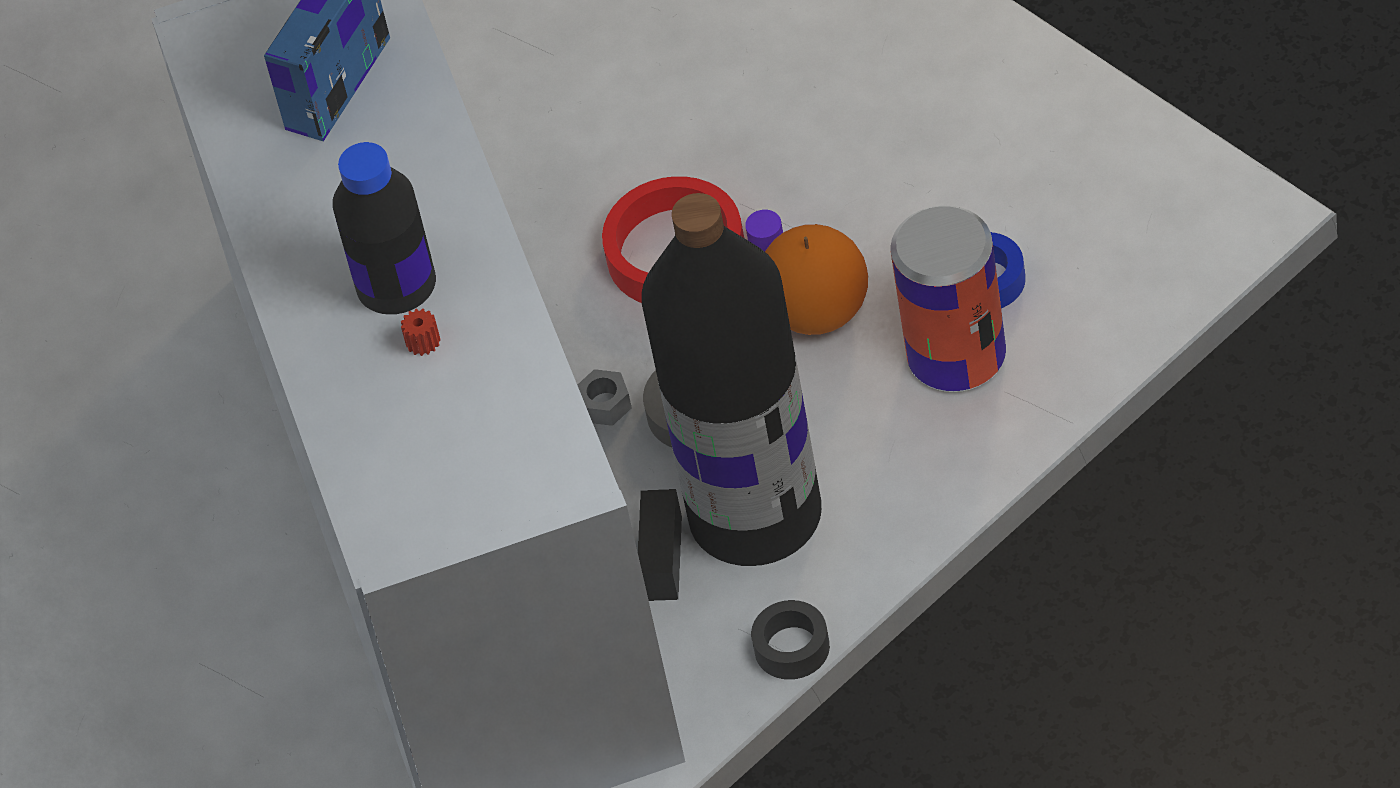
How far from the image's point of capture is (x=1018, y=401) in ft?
11.564

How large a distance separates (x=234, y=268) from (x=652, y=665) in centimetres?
41.5

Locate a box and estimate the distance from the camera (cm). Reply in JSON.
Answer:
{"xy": [324, 60], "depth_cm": 333.4}

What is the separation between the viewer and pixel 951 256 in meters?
3.449

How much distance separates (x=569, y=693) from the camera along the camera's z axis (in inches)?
129.55

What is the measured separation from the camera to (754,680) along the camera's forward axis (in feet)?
11.210

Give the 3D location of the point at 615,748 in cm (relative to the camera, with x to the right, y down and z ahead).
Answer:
(-5.3, 22.2, 335.0)

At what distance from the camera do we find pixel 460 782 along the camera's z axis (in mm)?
3325

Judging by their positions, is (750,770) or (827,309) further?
(750,770)

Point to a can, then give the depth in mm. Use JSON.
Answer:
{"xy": [948, 298], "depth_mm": 3451}

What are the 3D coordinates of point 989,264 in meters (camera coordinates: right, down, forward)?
(0.187, -0.083, 3.455)

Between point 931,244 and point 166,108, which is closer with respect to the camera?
point 931,244

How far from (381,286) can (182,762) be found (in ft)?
1.236

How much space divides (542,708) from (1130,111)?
0.662 metres

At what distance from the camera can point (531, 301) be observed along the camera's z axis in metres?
3.269

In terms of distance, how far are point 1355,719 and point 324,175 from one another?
1254 millimetres

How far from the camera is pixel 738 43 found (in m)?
3.743

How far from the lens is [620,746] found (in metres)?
3.350

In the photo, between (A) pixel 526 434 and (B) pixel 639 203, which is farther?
(B) pixel 639 203
